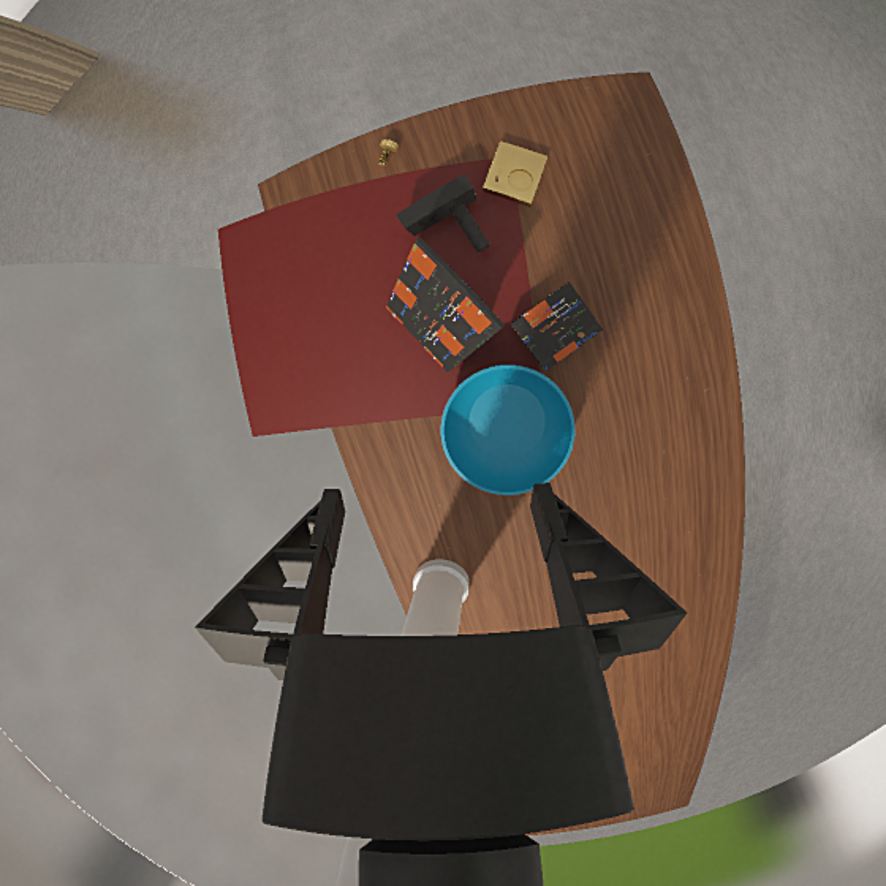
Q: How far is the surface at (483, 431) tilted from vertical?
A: Approximately 90 deg
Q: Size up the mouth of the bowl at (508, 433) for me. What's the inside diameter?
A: Approximately 15.8 centimeters
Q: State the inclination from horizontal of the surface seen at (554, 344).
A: Approximately 0 deg
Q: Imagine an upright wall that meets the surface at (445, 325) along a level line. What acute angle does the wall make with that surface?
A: Approximately 34 deg
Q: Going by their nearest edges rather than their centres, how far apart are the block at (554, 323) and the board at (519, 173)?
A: Approximately 11.1 centimeters
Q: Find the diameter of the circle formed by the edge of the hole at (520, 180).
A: Approximately 3.2 centimeters
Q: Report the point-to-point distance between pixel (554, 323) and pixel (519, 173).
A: Approximately 20.4 centimeters
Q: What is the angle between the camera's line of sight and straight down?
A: Approximately 19 deg
